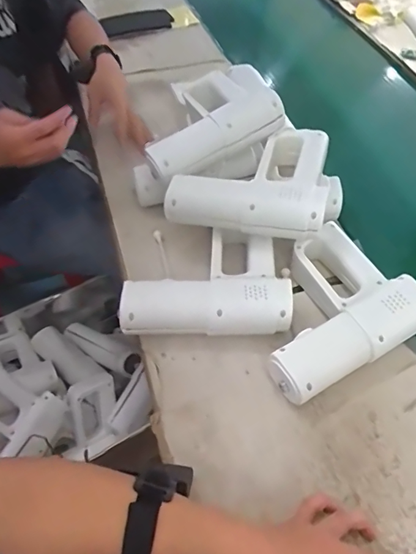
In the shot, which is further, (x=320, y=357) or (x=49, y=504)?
(x=320, y=357)

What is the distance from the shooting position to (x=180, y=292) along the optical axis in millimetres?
527

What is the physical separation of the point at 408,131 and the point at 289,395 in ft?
3.302

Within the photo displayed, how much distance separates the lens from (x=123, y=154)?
28.82 inches

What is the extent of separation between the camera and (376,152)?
1.292m

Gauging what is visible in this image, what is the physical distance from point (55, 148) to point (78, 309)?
0.567 meters

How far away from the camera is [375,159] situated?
1.277 m

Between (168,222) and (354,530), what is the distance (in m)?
0.454

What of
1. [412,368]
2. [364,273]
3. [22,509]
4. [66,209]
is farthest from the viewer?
[66,209]

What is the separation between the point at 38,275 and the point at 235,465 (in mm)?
733

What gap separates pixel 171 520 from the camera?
1.180ft

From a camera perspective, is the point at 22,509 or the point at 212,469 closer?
the point at 22,509

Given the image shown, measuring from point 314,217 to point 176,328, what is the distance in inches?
8.63

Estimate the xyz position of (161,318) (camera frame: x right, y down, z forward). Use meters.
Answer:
(-0.056, 0.050, 0.514)

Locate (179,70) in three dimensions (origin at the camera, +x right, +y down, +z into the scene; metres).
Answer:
(-0.066, -0.482, 0.999)

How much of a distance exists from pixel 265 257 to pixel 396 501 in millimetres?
314

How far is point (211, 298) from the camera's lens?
1.705 feet

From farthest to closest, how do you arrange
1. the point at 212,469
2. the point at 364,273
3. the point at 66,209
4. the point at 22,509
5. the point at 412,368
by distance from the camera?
the point at 66,209, the point at 364,273, the point at 412,368, the point at 212,469, the point at 22,509

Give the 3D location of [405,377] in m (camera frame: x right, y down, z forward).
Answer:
(0.237, 0.121, 0.514)

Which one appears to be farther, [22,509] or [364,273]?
[364,273]

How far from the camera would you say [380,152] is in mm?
1266

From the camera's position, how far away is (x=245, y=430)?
1.586ft

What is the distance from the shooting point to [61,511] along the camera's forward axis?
345 millimetres
